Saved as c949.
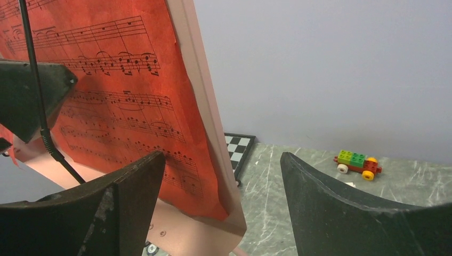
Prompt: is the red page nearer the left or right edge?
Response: left

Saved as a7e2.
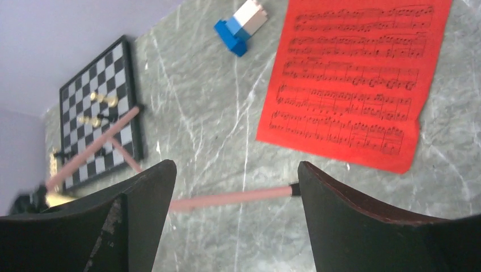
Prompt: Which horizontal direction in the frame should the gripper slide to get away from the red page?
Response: left

